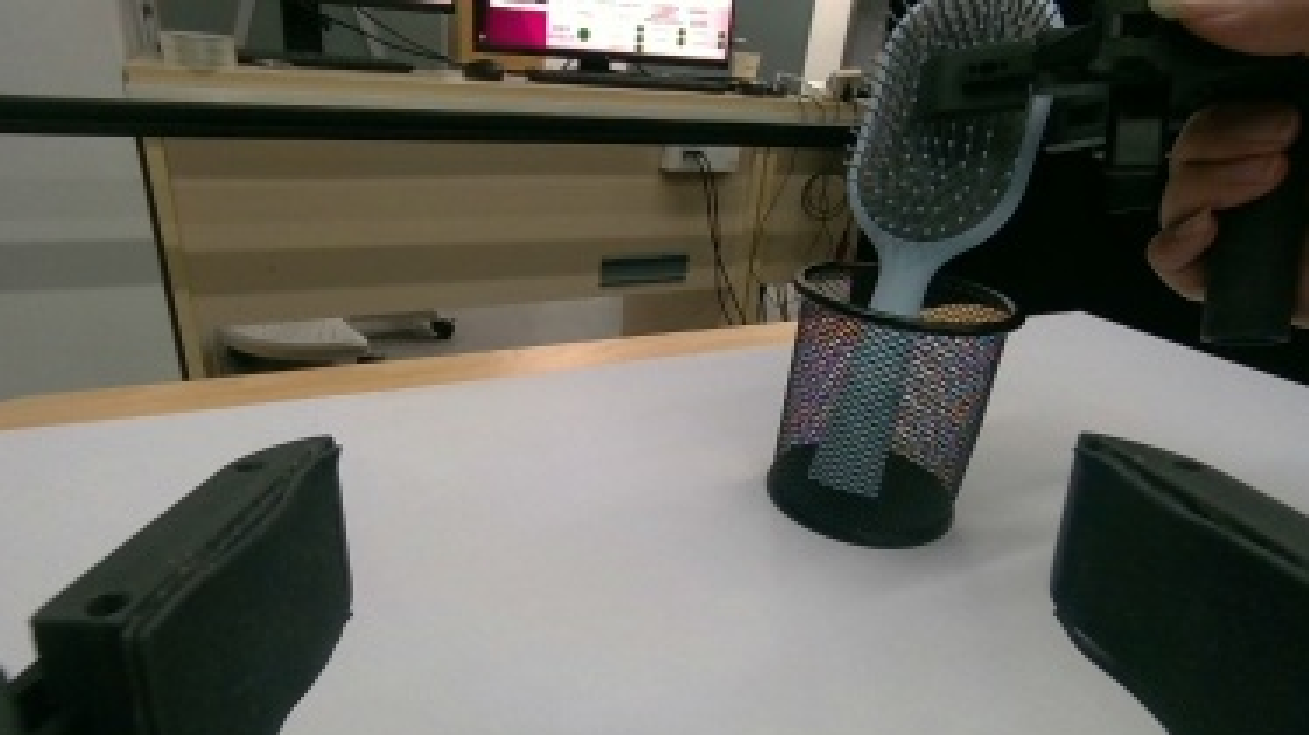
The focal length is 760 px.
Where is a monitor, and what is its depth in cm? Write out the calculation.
Position in the image: (586, 43)
Edge pixels: (474, 35), (729, 35)
Span in the image = 729 - 474 = 255 px
Physical span ≈ 59.2 cm
Depth = focal length * physical span / span in the image = 760 * 59.2 / 255 = 176.4 cm
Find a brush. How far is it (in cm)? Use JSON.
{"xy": [939, 166], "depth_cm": 31.2}
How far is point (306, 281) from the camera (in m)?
1.366
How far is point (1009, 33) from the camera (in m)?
0.307
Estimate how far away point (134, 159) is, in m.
1.143
